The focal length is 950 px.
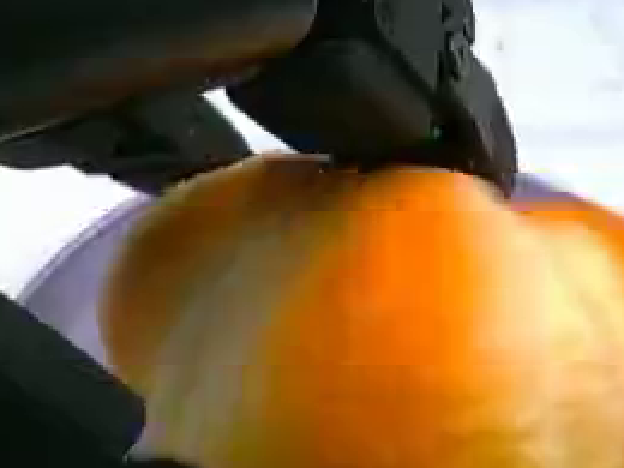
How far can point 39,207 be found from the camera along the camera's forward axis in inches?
11.46

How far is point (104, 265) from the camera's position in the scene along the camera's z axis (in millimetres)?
247

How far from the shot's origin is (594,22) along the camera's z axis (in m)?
0.40

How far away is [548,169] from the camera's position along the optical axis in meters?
0.32

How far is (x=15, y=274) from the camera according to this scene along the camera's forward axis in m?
0.27
